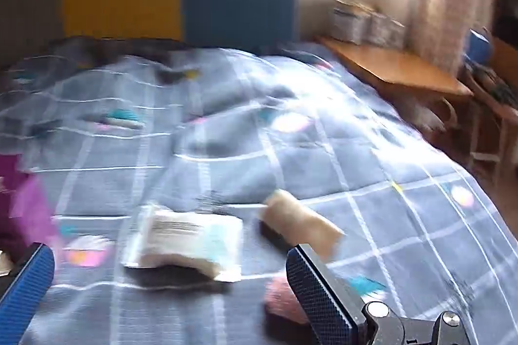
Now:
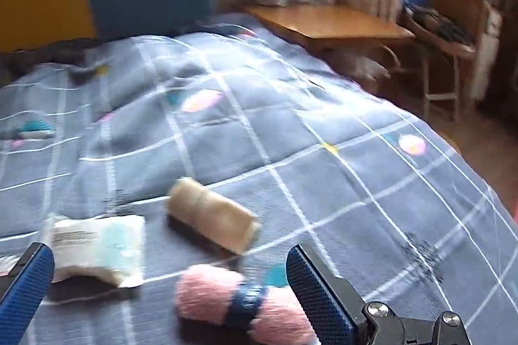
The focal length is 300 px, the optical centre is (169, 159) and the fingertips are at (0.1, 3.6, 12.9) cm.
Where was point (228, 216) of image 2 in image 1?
[320, 231]
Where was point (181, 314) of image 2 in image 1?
[272, 311]
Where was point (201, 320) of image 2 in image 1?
[290, 319]
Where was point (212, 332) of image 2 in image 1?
[296, 331]
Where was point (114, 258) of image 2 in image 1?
[216, 252]
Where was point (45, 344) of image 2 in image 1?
[130, 327]
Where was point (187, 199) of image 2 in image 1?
[282, 211]
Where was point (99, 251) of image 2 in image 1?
[203, 244]
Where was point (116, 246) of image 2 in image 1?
[219, 242]
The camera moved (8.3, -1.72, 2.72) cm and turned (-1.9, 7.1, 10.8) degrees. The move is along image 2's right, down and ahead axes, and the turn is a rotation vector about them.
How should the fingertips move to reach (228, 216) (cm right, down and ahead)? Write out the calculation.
In image 1: (320, 231)
Lens distortion: too large to triangulate
Depth by eye ≈ 30.0 cm
Right of the camera ≈ 6.1 cm
Down from the camera ≈ 5.9 cm
Offset = (right, down, depth) - fingertips = (6.1, 5.9, 30.0) - (0.1, 3.6, 12.9) = (6.0, 2.3, 17.1) cm
Between the fingers? no
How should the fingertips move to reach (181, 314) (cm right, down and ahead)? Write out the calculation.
In image 1: (272, 311)
Lens distortion: too large to triangulate
Depth by eye ≈ 24.0 cm
Right of the camera ≈ 1.0 cm
Down from the camera ≈ 13.8 cm
Offset = (right, down, depth) - fingertips = (1.0, 13.8, 24.0) - (0.1, 3.6, 12.9) = (0.9, 10.2, 11.1) cm
Between the fingers? no
